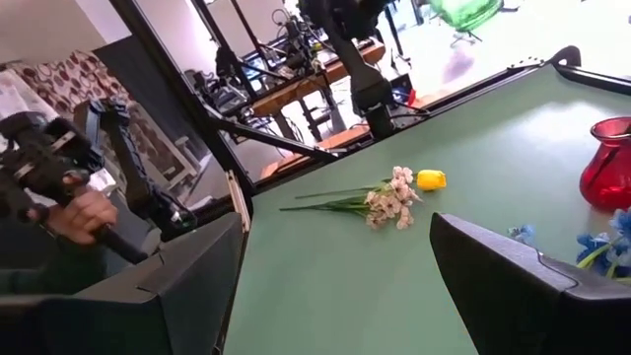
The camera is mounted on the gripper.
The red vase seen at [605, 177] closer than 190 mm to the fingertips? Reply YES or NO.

NO

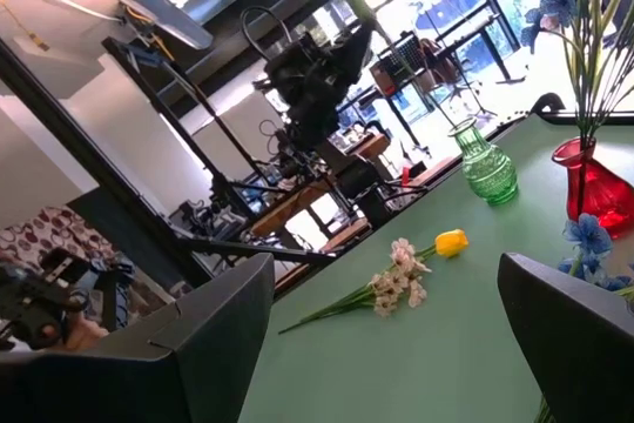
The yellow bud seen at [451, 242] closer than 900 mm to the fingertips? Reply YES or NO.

YES

